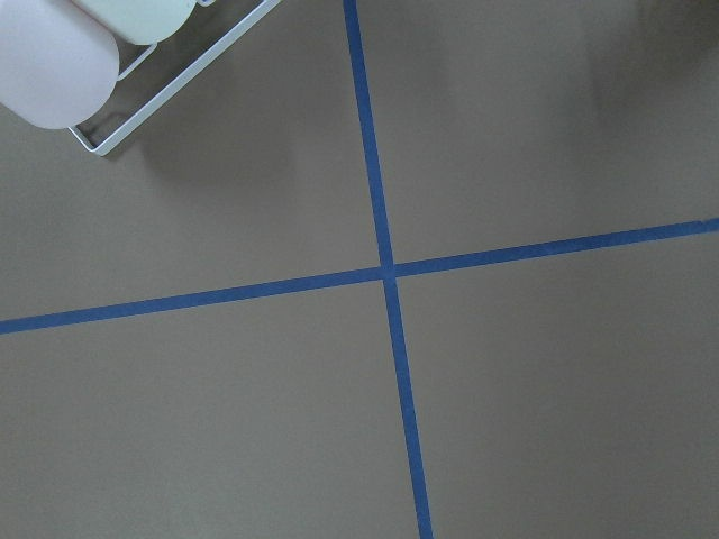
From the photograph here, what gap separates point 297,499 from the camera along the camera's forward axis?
39.7 centimetres

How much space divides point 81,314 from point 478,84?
1.137 ft

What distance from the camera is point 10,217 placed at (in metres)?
0.402

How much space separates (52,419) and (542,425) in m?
0.374

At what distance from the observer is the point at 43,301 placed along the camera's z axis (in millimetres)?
402

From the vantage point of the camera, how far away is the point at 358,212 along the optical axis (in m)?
0.391

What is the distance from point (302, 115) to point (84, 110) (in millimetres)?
148

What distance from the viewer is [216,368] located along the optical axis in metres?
0.397

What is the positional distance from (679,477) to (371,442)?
0.752 feet

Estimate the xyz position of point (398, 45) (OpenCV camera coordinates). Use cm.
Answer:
(2.8, -16.9, 38.8)

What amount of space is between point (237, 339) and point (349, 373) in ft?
0.292

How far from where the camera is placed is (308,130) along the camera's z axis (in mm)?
392

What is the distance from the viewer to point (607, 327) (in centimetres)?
38.6

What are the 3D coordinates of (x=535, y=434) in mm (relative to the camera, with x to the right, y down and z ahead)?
(130, 120, 389)

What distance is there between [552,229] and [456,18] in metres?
0.171

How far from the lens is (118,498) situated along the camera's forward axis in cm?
40.2

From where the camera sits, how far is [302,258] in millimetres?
394

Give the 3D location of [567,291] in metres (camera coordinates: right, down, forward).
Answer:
(0.154, 0.014, 0.386)
